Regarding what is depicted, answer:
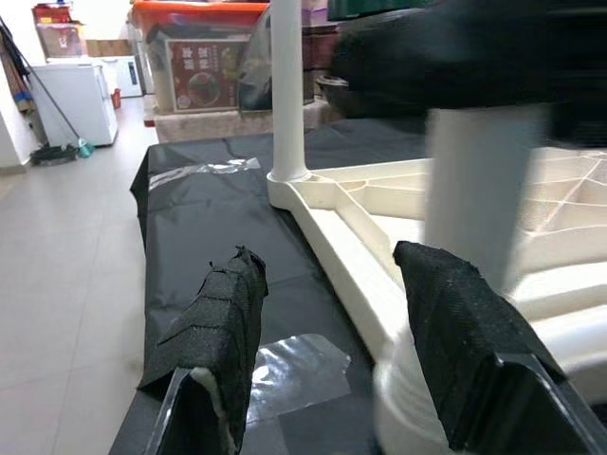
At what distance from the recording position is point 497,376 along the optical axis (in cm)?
6.1

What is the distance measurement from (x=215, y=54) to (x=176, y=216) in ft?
2.599

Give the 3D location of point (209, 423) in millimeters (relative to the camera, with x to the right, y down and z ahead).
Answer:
(-16, 33, 64)

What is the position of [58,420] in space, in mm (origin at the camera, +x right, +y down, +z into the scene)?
(-635, 492, 984)

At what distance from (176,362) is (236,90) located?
115.5 cm

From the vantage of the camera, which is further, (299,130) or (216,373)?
(299,130)

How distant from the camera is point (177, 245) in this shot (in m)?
0.386

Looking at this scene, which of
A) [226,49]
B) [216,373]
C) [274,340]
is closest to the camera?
[216,373]

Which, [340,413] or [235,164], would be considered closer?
[340,413]

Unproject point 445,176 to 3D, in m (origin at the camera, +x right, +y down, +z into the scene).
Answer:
(0.045, -0.017, 0.126)

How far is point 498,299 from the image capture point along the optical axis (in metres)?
0.073

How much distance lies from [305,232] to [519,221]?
27.0cm

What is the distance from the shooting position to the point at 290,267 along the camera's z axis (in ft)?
1.113

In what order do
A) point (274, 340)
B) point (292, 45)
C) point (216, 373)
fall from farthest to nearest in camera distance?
1. point (292, 45)
2. point (274, 340)
3. point (216, 373)

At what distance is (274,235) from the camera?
39.5cm

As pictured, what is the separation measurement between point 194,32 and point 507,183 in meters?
1.124

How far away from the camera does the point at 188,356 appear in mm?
63

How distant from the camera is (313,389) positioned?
0.730 feet

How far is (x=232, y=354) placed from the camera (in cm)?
6.9

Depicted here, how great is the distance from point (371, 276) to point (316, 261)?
75 millimetres

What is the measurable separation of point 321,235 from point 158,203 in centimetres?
25.1

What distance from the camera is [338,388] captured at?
223 mm

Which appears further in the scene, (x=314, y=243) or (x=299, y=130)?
(x=299, y=130)
